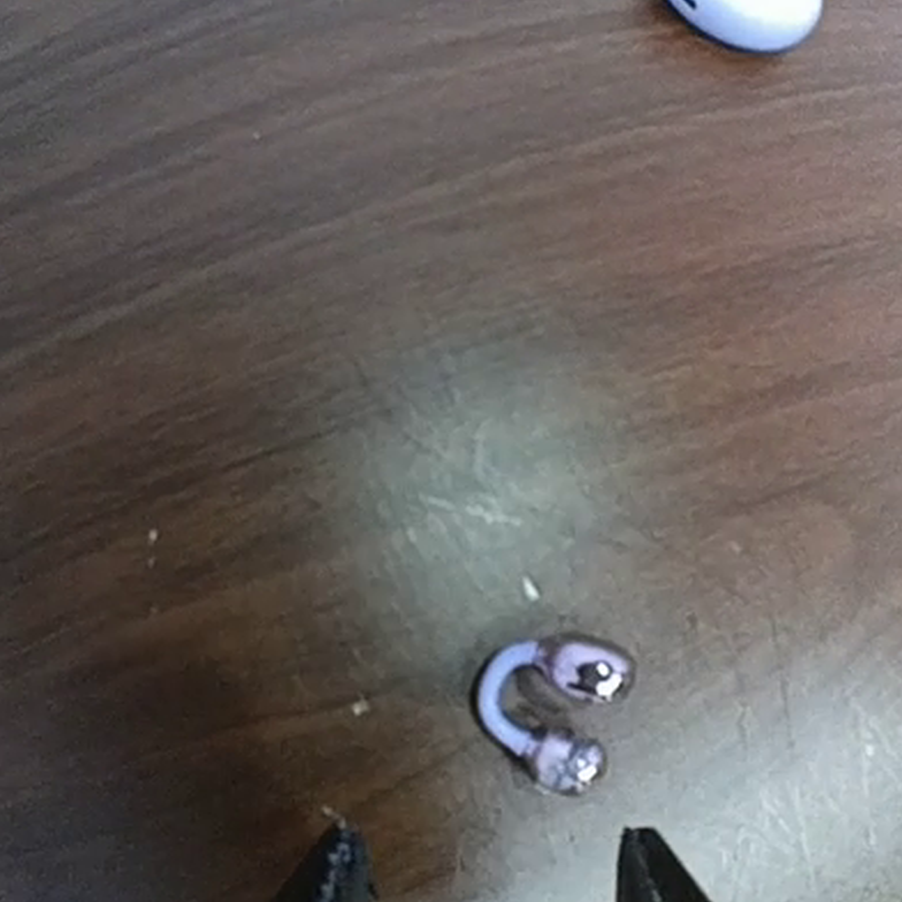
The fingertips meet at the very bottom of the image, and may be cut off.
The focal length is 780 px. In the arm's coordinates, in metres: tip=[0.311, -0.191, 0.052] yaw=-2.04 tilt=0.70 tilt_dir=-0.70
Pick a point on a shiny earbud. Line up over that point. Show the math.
Shiny earbud: at (585, 668)
Where the gripper would land: (449, 805)
Offset right in the picture ≈ 0.024 m
Offset up in the picture ≈ 0.027 m
Picture right, in the arm's axes = (cos(yaw), sin(yaw)) = (cos(-2.04), sin(-2.04)) = (-0.452, -0.892)
Picture up, in the arm's axes = (-sin(yaw), cos(yaw)) = (0.892, -0.452)
Move = offset right * picture right + offset up * picture up = 0.024 * (-0.452, -0.892) + 0.027 * (0.892, -0.452) = (0.013, -0.034) m
Target = tip + move = (0.311, -0.191) + (0.013, -0.034) = (0.324, -0.225) m
Length of the move = sqrt(0.013^2 + (-0.034)^2) = 0.036 m
Lined up already (within 0.02 m)? 0.036 >= 0.02, so no
